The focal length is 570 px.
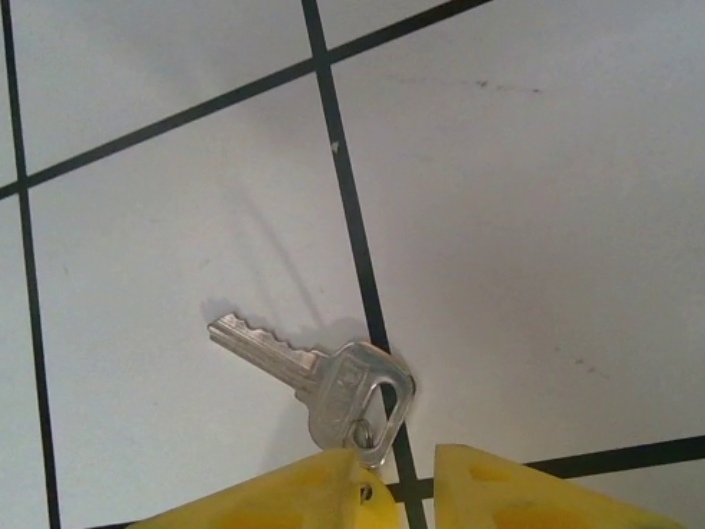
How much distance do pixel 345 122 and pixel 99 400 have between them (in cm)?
9.6

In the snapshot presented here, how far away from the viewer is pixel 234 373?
0.446 ft

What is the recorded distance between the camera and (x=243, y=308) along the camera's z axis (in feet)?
0.45

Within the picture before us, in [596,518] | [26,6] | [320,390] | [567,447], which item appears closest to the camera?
[596,518]

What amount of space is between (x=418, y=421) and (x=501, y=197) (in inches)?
1.96

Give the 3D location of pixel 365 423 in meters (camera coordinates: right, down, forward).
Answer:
(0.003, 0.034, 0.121)

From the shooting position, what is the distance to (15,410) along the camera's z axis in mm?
163

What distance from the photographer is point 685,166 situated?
0.10m

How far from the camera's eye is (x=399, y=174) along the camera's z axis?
12.6 centimetres

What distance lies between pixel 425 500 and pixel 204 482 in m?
0.05

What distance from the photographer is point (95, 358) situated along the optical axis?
15.4 cm

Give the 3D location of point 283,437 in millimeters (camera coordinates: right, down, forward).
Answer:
(-15, 39, 128)

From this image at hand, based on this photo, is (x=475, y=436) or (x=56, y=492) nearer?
(x=475, y=436)

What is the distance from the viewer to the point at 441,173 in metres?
0.12

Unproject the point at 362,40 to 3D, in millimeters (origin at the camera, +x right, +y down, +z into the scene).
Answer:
(2, -53, 133)

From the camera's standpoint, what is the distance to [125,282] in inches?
6.00

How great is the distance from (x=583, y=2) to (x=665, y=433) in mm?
87

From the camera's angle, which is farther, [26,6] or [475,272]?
[26,6]

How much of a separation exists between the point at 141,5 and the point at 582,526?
0.543 ft

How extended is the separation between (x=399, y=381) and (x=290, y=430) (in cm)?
2.8

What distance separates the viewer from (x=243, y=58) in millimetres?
146

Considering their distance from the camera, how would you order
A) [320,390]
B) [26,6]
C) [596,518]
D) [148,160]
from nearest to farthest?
[596,518], [320,390], [148,160], [26,6]
